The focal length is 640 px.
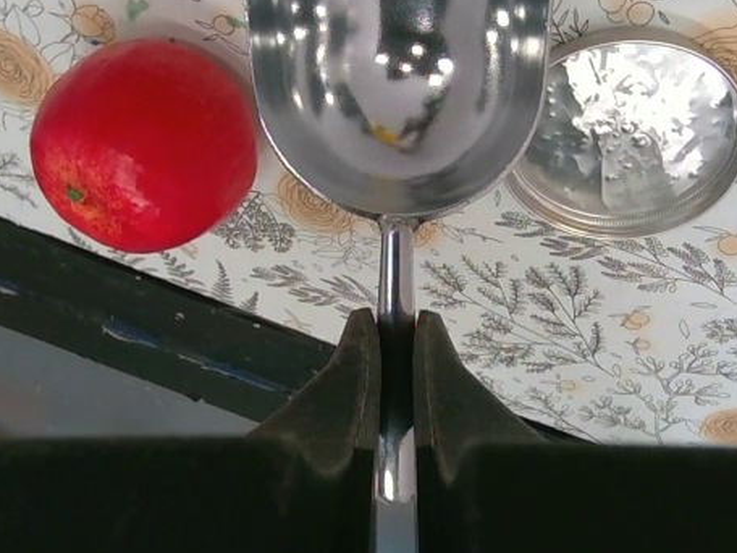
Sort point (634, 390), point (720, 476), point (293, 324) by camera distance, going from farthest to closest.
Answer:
point (293, 324), point (634, 390), point (720, 476)

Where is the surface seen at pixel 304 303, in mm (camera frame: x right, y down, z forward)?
(-35, 15, 357)

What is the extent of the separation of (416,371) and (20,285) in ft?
1.31

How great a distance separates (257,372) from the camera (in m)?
0.43

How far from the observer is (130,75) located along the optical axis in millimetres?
215

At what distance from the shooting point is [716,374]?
0.31 metres

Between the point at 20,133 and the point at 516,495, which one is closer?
the point at 516,495

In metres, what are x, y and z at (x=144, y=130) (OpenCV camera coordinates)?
(-0.074, -0.048, 0.212)

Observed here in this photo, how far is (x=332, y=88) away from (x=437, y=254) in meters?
0.19

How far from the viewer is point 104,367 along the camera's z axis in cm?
48.2

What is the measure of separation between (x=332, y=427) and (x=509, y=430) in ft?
0.07

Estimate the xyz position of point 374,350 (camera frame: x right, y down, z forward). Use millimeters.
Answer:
(1, 13, 115)

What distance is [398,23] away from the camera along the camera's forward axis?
0.355ft

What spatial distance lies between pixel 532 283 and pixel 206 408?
289 millimetres

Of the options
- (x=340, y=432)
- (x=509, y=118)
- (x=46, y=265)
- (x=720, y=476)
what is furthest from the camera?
(x=46, y=265)

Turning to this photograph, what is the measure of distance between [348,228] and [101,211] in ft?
0.37

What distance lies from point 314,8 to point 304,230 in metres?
0.21

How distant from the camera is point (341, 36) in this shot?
111 mm

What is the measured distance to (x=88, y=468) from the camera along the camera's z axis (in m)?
0.04

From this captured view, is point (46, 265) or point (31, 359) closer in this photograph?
point (46, 265)

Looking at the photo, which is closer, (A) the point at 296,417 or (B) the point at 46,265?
(A) the point at 296,417

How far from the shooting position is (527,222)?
0.27 metres

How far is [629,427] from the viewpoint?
0.36 m
